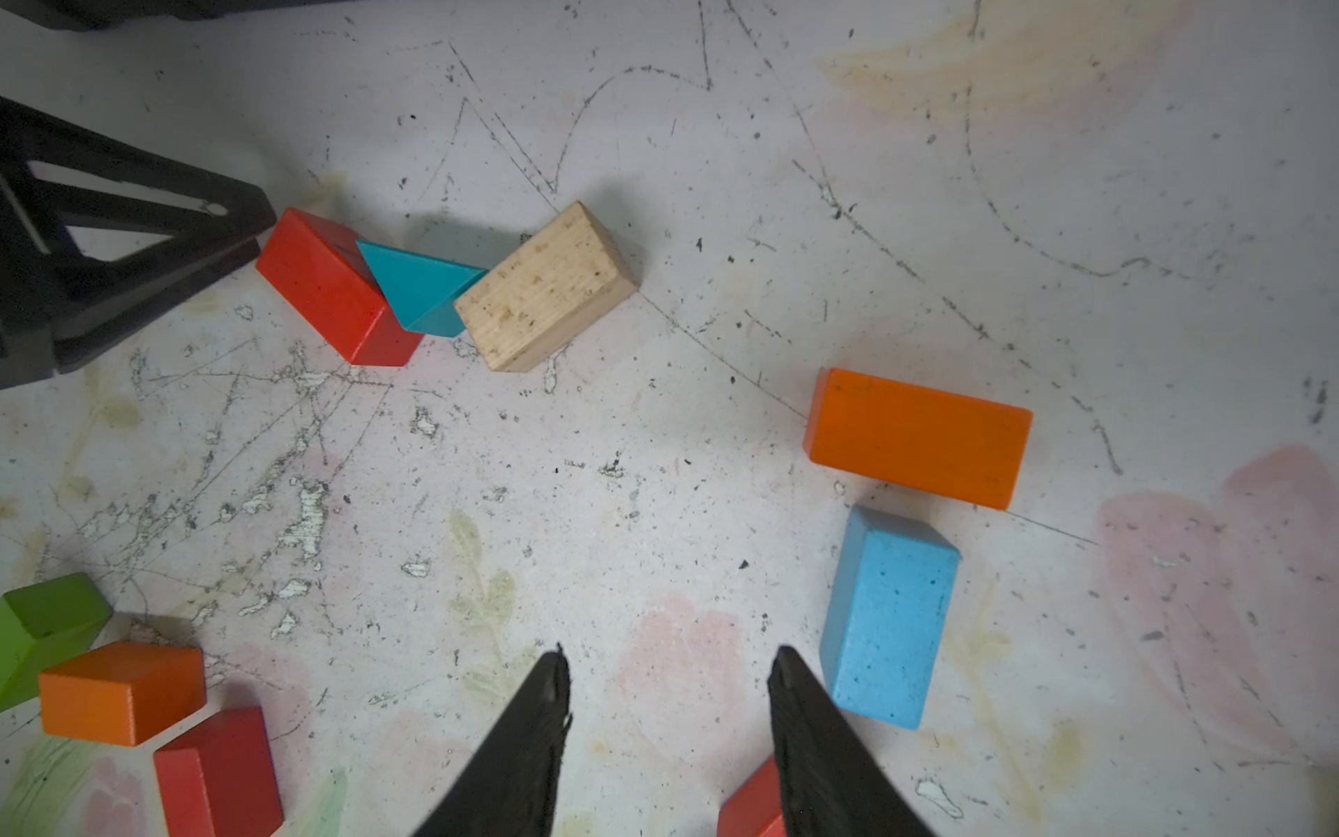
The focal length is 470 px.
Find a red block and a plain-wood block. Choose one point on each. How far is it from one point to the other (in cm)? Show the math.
Red block: pixel (314, 266), depth: about 18.6 cm
Plain-wood block: pixel (560, 283), depth: about 16.7 cm
Difference across the image: about 10.3 cm
Depth difference = 18.6 - 16.7 = 1.9 cm
Straight-line distance = sqrt(difference across the image^2 + depth difference^2) = sqrt(10.3^2 + 1.9^2) = 10.5 cm
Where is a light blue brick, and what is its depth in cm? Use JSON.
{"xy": [425, 283], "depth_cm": 17.7}
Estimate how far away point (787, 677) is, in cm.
8.4
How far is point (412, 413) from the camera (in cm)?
21.5
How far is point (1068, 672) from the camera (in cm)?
16.8
